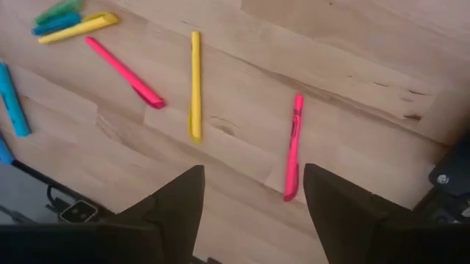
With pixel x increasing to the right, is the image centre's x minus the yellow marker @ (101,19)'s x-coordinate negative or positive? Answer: positive
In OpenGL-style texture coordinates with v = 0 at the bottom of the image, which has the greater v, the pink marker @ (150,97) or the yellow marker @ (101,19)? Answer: the yellow marker
